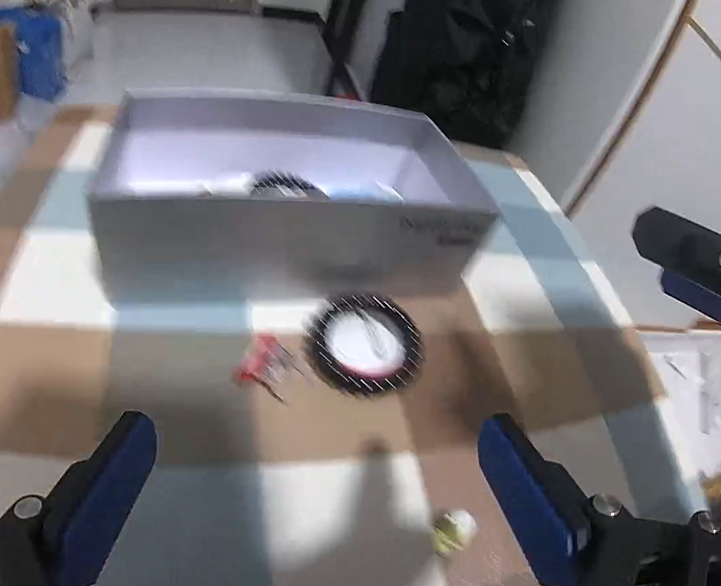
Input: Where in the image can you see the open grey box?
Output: (289, 235)
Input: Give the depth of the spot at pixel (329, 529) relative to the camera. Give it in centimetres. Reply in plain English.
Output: The depth is 13.4cm.
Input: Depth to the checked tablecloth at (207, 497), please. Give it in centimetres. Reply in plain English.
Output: The checked tablecloth at (207, 497) sits about 12.9cm away.
